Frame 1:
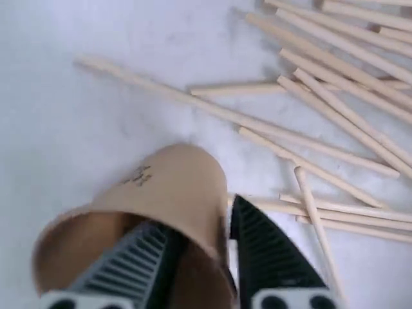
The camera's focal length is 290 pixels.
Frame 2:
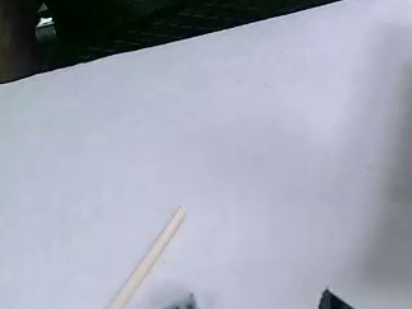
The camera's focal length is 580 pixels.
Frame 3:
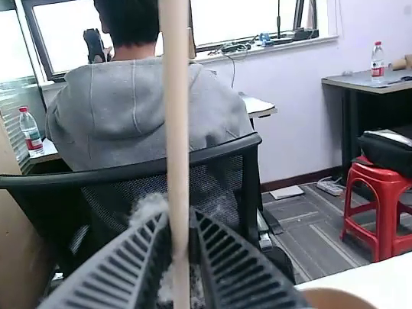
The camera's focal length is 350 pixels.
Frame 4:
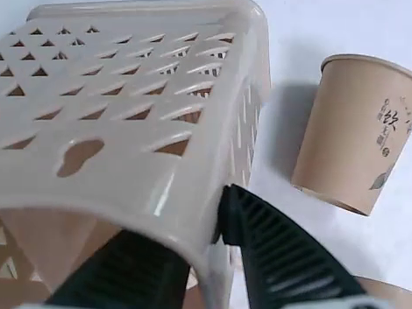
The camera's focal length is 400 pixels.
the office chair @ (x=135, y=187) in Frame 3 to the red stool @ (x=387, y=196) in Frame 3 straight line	105 centimeters
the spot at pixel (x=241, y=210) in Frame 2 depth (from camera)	27 centimeters
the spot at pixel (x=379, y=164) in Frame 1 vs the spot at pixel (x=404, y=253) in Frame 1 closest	the spot at pixel (x=379, y=164) in Frame 1
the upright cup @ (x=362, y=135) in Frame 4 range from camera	23 centimeters
